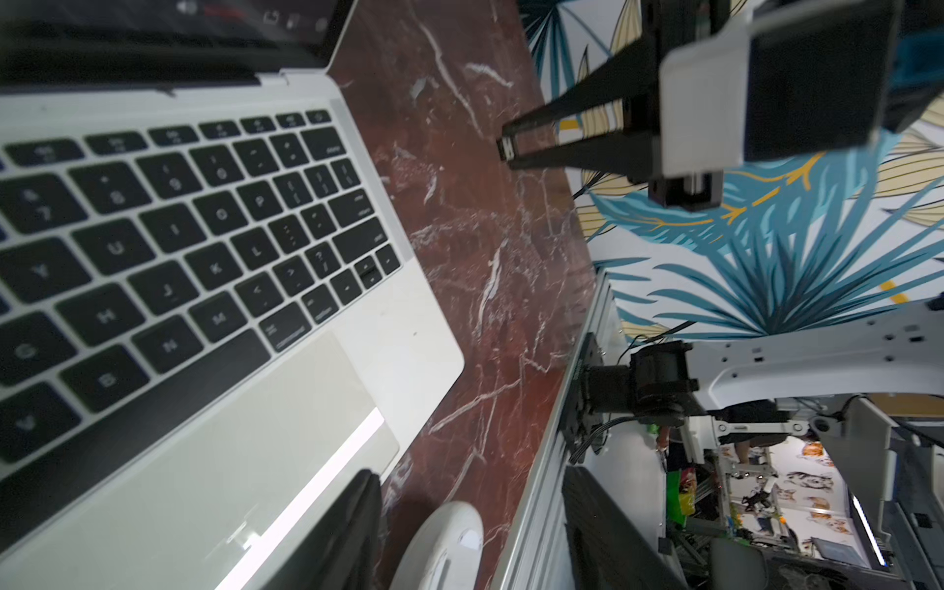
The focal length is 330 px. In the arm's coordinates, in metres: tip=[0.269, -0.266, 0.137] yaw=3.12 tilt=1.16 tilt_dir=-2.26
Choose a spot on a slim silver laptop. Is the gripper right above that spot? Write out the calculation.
Slim silver laptop: pixel (231, 357)
Spot straight below the gripper: (281, 456)
Gap right in the image ≈ -0.030 m
Gap up in the image ≈ 0.039 m
Image right, in the arm's axes = (cos(yaw), sin(yaw)) = (cos(3.12), sin(3.12)) = (-1.000, 0.022)
Image up, in the arm's axes = (-sin(yaw), cos(yaw)) = (-0.022, -1.000)
Move = gap right × image right + gap up × image up = -0.030 × (-1.000, 0.022) + 0.039 × (-0.022, -1.000) = (0.029, -0.040) m
New position = tip + move = (0.269, -0.266) + (0.029, -0.040) = (0.298, -0.306) m
Length of the move = √(0.029² + (-0.040)²) = 0.049 m
Lined up (within 0.02 m)? 0.049 ≥ 0.02, so no
